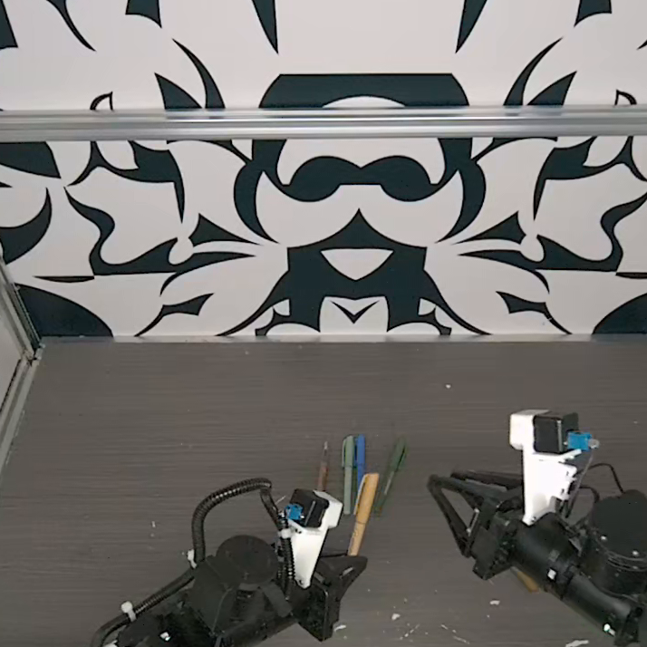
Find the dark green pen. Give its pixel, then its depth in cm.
(395, 463), 106.5 cm
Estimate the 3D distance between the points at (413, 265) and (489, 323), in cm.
20.6
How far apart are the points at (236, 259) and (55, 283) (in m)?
0.335
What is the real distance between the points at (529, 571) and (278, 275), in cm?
76.1
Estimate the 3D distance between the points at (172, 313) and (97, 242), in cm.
17.7
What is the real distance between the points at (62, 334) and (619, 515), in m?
1.086
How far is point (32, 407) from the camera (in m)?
1.190
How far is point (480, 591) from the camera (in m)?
0.939
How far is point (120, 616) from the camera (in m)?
0.624
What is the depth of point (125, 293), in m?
1.222
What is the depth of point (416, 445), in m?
1.095
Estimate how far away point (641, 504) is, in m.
0.487
